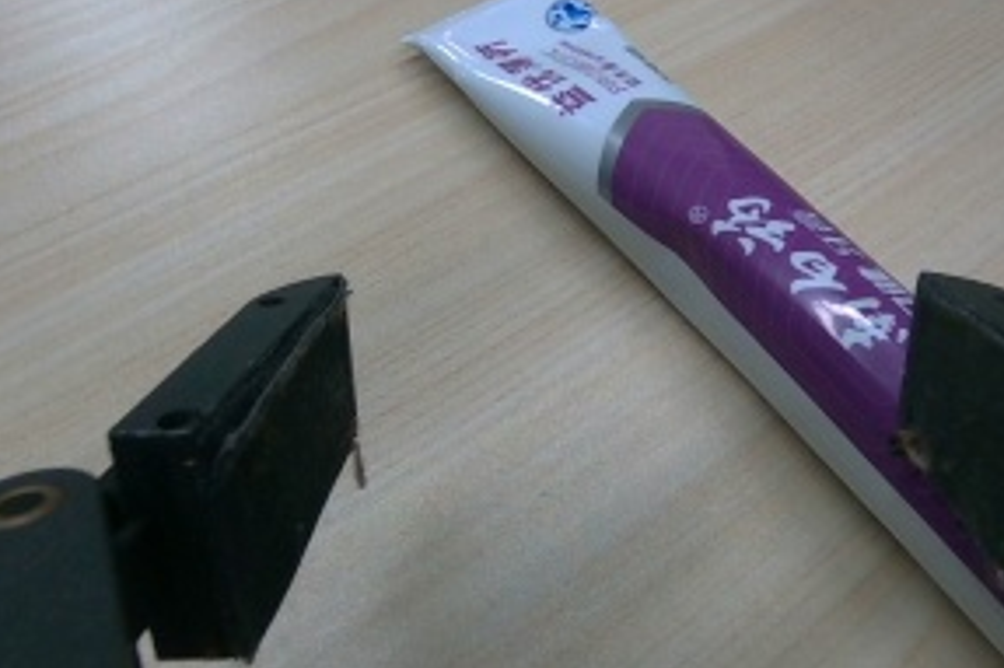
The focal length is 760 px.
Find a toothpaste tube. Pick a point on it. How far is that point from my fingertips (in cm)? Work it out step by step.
Where the fingertips would meet: at (635, 313), depth ≈ 11.4 cm
Toothpaste tube: at (785, 292), depth ≈ 12.3 cm
Forward = object depth - fingertip depth = 12.3 - 11.4 = 0.9 cm
Right of the fingertips ≈ 2.5 cm
Down from the fingertips ≈ -0.3 cm
Straight-line distance = sqrt(forward^2 + right^2 + down^2) = sqrt(0.9^2 + 2.5^2 + (-0.3)^2) = 2.7 cm
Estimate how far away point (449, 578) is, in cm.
12.0
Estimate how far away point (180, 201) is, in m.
0.161
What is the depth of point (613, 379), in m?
0.140
